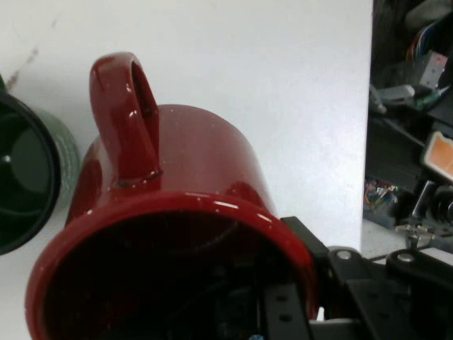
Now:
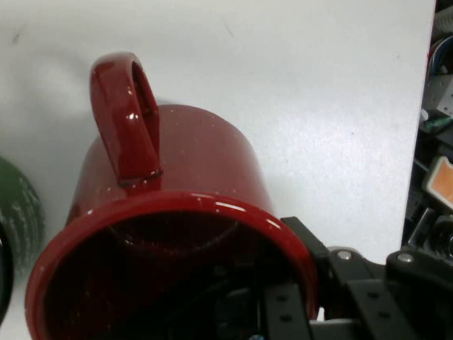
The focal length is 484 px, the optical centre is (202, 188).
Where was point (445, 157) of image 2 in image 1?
[439, 132]
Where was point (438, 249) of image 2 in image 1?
[440, 217]
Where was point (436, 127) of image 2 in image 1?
[426, 104]
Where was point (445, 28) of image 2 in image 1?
[427, 17]
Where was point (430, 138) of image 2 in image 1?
[422, 115]
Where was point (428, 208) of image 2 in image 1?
[428, 181]
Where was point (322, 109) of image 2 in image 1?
[292, 63]
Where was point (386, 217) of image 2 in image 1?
[352, 147]
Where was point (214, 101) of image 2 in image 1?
[206, 61]
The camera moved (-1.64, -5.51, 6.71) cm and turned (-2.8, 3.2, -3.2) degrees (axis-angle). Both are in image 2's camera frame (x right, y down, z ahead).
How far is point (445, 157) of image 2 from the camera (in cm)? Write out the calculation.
Same point in image 1: (439, 132)
Lens distortion: small
Corrected for the turn = (439, 132) rotated by (2.8, -3.2, 3.2) degrees = (411, 122)
Parallax in y = 122 - 157 = -35 px
Pixels from centre = 122 - 188 = -66 px
Depth = (focal length * move down - pixels from centre * move ahead) / parallax = (484 * (-5.51) - (-66) * 6.71) / (-35) = (-2666.84 - (-442.86)) / (-35) = -2223.98 / (-35) = 63.5 cm
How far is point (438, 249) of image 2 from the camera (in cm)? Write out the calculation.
Same point in image 1: (440, 217)
Lens distortion: small
Corrected for the turn = (440, 217) rotated by (2.8, -3.2, 3.2) degrees = (406, 205)
Parallax in y = 205 - 249 = -44 px
Pixels from centre = 205 - 188 = 17 px
Depth = (focal length * move down - pixels from centre * move ahead) / parallax = (484 * (-5.51) - 17 * 6.71) / (-44) = (-2666.84 - 114.07) / (-44) = -2780.91 / (-44) = 63.2 cm
